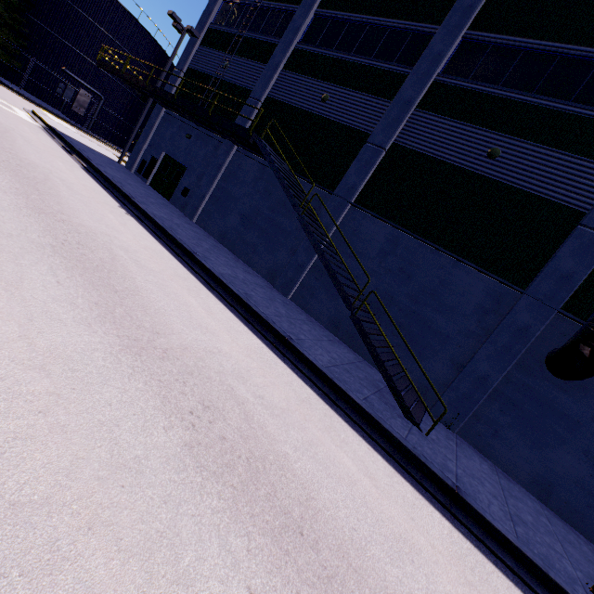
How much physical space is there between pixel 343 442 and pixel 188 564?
3.72 m

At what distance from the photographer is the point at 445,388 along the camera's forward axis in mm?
10070

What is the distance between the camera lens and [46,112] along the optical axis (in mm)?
25234

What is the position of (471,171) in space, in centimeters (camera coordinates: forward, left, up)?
(1073, -629, 455)

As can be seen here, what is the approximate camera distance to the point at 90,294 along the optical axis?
507 cm

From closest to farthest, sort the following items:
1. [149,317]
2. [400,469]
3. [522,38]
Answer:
[149,317], [400,469], [522,38]

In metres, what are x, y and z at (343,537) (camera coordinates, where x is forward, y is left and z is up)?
(3.63, -0.57, -2.94)

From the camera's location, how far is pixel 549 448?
28.6 ft

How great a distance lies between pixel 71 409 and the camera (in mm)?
3043

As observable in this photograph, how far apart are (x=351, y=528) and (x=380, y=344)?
20.5ft

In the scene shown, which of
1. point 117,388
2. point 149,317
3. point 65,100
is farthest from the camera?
point 65,100

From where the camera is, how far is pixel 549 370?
29.0 ft

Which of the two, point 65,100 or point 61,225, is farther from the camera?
point 65,100

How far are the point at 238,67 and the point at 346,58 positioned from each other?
23.2 ft

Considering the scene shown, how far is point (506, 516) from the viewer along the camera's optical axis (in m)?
6.32

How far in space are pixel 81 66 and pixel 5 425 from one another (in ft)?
135

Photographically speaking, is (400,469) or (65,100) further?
(65,100)

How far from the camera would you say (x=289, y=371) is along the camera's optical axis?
7070 millimetres

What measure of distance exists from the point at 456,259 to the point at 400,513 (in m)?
8.50

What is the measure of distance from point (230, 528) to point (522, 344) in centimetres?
989

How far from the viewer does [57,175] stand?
1023cm

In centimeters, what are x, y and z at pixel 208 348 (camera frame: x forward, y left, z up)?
(579, 173, -100)

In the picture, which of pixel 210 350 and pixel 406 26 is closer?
pixel 210 350
